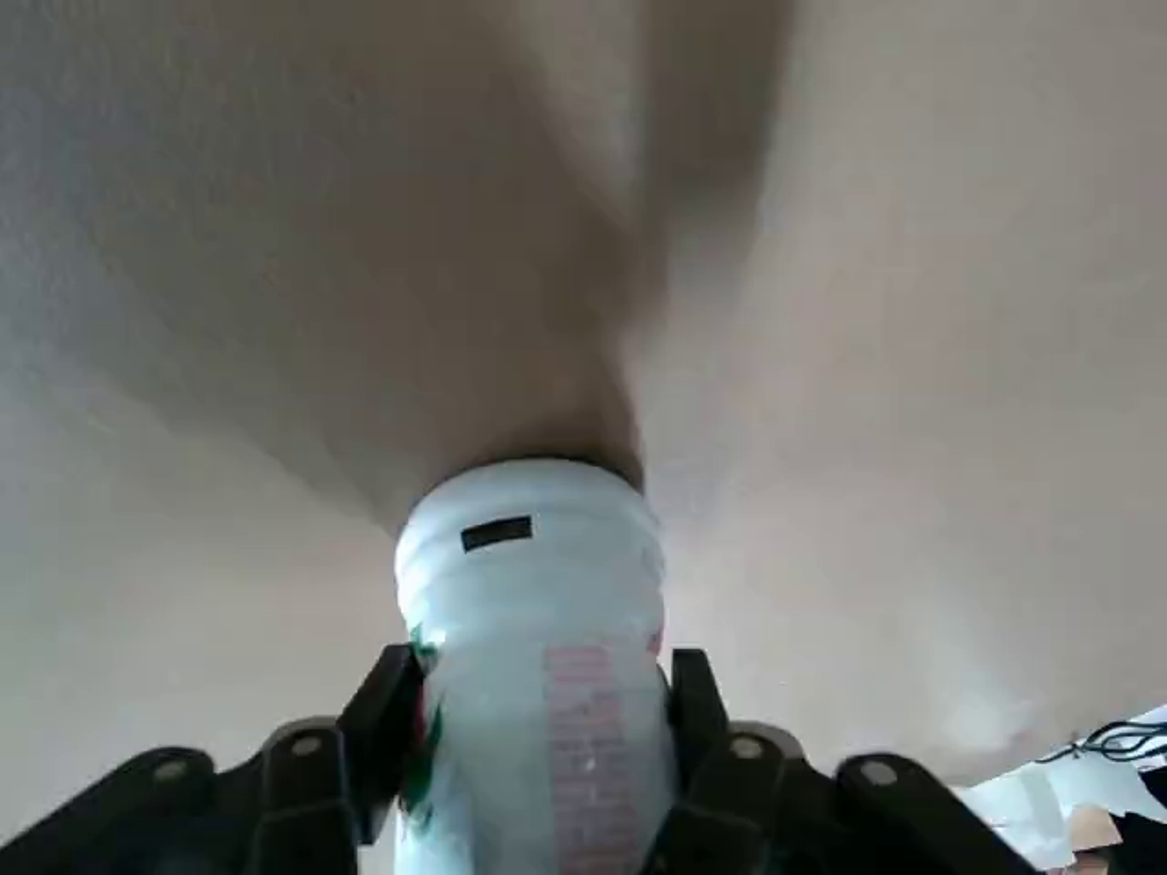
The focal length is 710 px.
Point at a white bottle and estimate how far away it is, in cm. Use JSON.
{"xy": [529, 560], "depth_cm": 13.9}
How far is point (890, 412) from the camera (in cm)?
15.7
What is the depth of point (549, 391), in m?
0.134
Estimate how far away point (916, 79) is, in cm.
9.2
